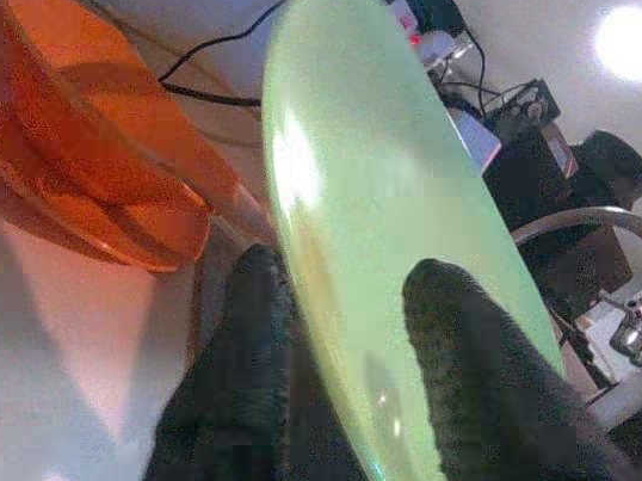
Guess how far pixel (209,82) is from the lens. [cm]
47.0 centimetres, roughly.
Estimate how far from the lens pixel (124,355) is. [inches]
9.0 inches from the camera.
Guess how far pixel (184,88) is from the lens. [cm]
Around 44.6 centimetres.
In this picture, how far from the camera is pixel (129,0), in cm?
Roughly 43.7 centimetres from the viewpoint.
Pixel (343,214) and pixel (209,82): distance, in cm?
The distance is about 37.1 centimetres.
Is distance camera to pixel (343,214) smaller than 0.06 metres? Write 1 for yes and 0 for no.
0
